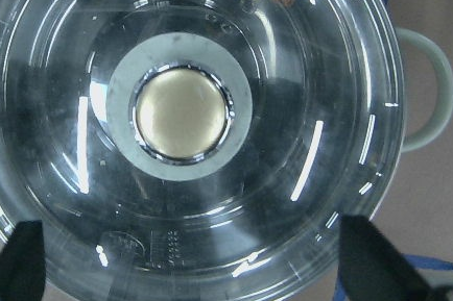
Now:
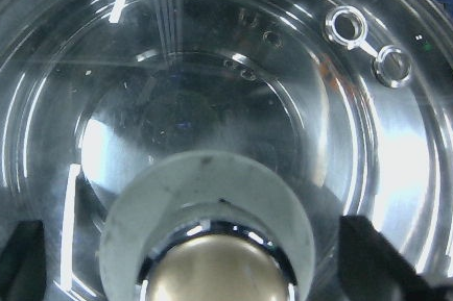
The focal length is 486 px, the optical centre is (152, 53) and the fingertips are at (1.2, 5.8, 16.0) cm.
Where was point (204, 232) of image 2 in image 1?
[174, 67]
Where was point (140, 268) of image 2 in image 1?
[132, 101]
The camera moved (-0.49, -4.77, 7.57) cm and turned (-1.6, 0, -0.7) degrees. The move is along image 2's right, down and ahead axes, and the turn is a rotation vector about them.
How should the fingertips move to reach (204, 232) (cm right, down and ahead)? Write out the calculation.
Match in image 1: (174, 67)
Lens distortion: small
Corrected for the turn = (174, 67) rotated by (1.6, 0, 0.7) degrees = (174, 54)
Parallax in y = 54 - 232 = -178 px
Pixels from centre = 54 - 53 = 1 px
Depth = (focal length * move down - pixels from centre * move ahead) / parallax = (486 * (-4.77) - 1 * 7.57) / (-178) = (-2318.22 - 7.57) / (-178) = -2325.79 / (-178) = 13.1 cm
Right of the camera = (x - centre x) * depth / focal length = (204 - 152) * 13.1 / 486 = 1.4 cm
Down from the camera = (y - centre y) * depth / focal length = (232 - 53) * 13.1 / 486 = 4.8 cm
From the fingertips = (right, down, depth) - fingertips = (1.4, 4.8, 13.1) - (1.2, 5.8, 16.0) = (0.2, -1.0, -2.9) cm
Between the fingers? maybe
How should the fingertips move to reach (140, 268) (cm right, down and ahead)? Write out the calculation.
Match in image 1: (132, 101)
Lens distortion: small
Corrected for the turn = (132, 101) rotated by (1.6, 0, 0.7) degrees = (132, 87)
Parallax in y = 87 - 268 = -181 px
Pixels from centre = 87 - 53 = 34 px
Depth = (focal length * move down - pixels from centre * move ahead) / parallax = (486 * (-4.77) - 34 * 7.57) / (-181) = (-2318.22 - 257.38) / (-181) = -2575.6 / (-181) = 14.2 cm
Right of the camera = (x - centre x) * depth / focal length = (140 - 152) * 14.2 / 486 = -0.4 cm
Down from the camera = (y - centre y) * depth / focal length = (268 - 53) * 14.2 / 486 = 6.3 cm
From the fingertips = (right, down, depth) - fingertips = (-0.4, 6.3, 14.2) - (1.2, 5.8, 16.0) = (-1.6, 0.5, -1.8) cm
Between the fingers? yes
